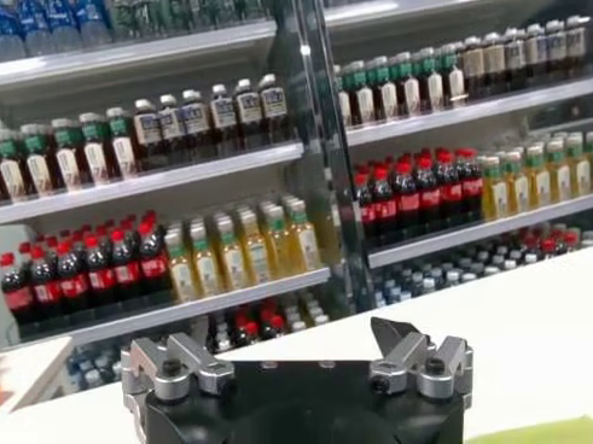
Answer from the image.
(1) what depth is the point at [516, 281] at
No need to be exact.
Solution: Approx. 64 centimetres.
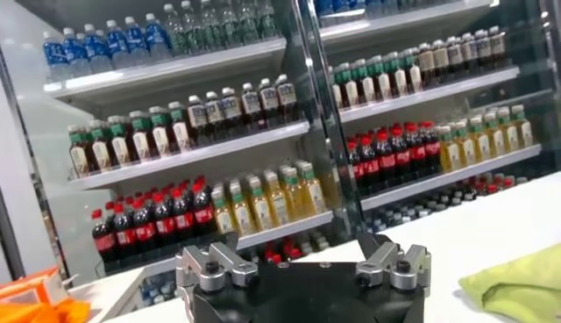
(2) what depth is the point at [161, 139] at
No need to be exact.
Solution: Approx. 104 centimetres.
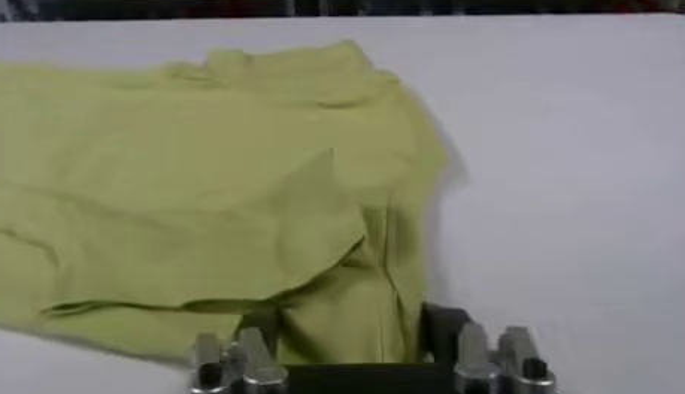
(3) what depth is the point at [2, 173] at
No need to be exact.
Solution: Approx. 35 centimetres.
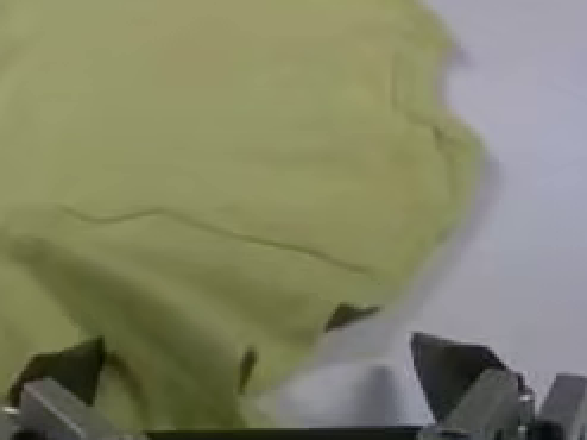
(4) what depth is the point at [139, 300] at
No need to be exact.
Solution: Approx. 24 centimetres.
